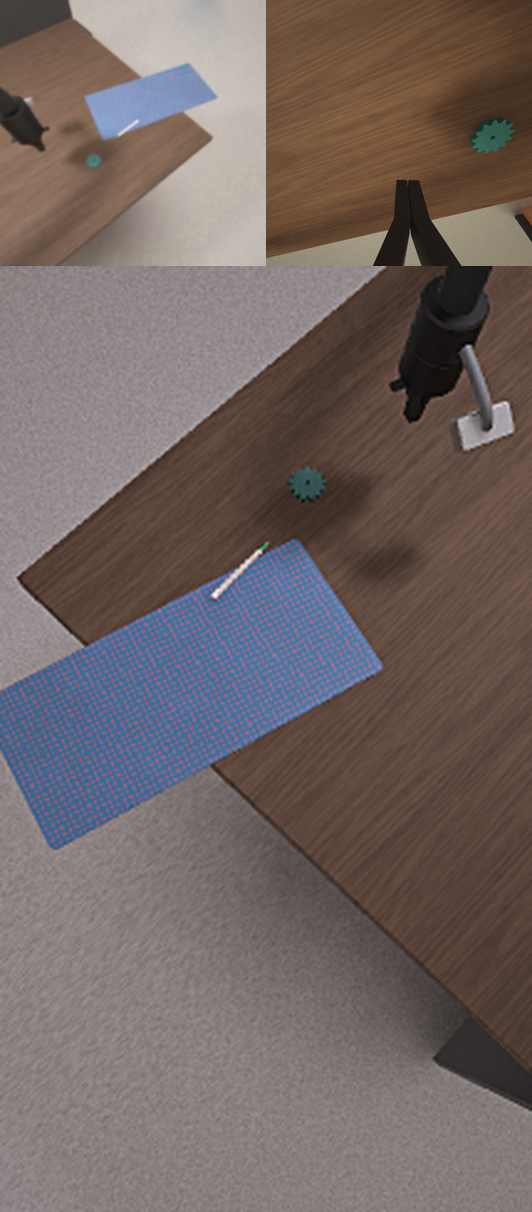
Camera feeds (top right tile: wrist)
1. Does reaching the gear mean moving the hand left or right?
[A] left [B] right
B
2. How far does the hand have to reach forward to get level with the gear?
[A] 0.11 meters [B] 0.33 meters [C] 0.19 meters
A
